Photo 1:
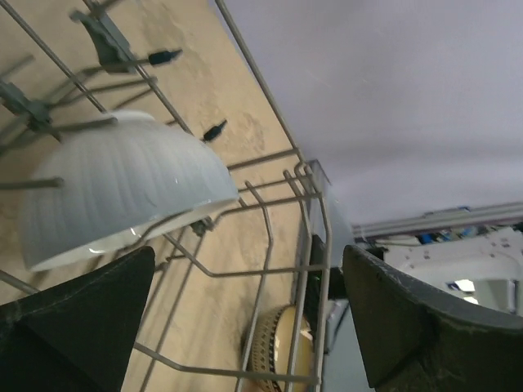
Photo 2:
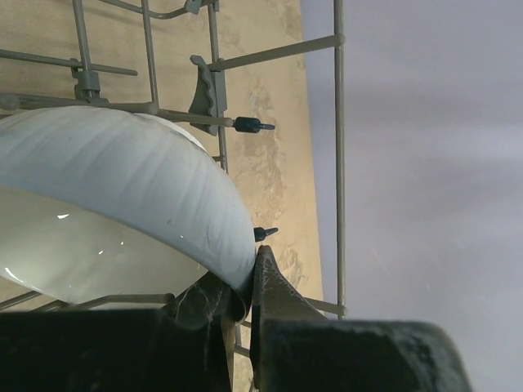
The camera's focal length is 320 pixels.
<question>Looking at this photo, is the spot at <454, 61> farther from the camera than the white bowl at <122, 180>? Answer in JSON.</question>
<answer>{"result": true}</answer>
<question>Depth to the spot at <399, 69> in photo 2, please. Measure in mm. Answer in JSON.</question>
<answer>{"result_mm": 467}</answer>
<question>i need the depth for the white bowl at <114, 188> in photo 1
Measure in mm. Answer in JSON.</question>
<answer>{"result_mm": 137}</answer>
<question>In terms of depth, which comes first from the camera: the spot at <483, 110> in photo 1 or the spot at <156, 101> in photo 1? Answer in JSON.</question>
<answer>{"result": "spot at <156, 101> in photo 1"}</answer>
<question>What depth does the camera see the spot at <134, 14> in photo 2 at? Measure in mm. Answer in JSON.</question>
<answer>{"result_mm": 239}</answer>
